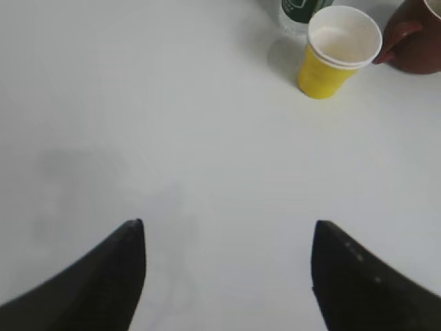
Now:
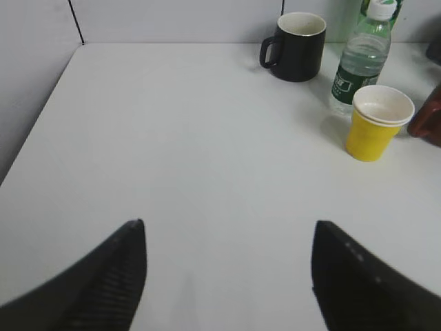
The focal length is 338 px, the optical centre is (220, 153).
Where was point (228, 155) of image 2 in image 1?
[156, 108]
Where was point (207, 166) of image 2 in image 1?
[131, 127]
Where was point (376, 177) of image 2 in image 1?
[330, 121]
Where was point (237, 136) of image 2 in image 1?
[166, 77]
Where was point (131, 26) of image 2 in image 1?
out of view
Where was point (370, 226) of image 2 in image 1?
[321, 186]
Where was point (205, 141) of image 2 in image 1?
[125, 88]
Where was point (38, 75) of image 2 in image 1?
out of view
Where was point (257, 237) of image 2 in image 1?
[197, 217]
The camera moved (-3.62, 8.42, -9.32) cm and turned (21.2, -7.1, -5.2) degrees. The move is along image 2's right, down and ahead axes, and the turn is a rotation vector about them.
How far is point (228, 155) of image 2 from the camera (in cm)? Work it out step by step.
Same point in image 1: (156, 108)
Lens distortion: small
With the camera's turn undone = (156, 108) rotated by (-21.2, 7.1, 5.2) degrees = (197, 231)
Disparity in y = 231 - 155 = 76 px
Pixels from centre = 231 - 153 = 78 px
Depth = (focal length * move down - pixels from centre * move ahead) / disparity = (338 * 8.42 - 78 * (-9.32)) / 76 = (2845.96 - (-726.96)) / 76 = 3572.92 / 76 = 47.0 cm
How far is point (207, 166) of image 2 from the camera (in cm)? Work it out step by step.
Same point in image 1: (131, 127)
Lens distortion: small
With the camera's turn undone = (131, 127) rotated by (-21.2, 7.1, 5.2) degrees = (170, 248)
Disparity in y = 248 - 166 = 82 px
Pixels from centre = 248 - 153 = 95 px
Depth = (focal length * move down - pixels from centre * move ahead) / disparity = (338 * 8.42 - 95 * (-9.32)) / 82 = (2845.96 - (-885.4)) / 82 = 3731.36 / 82 = 45.5 cm
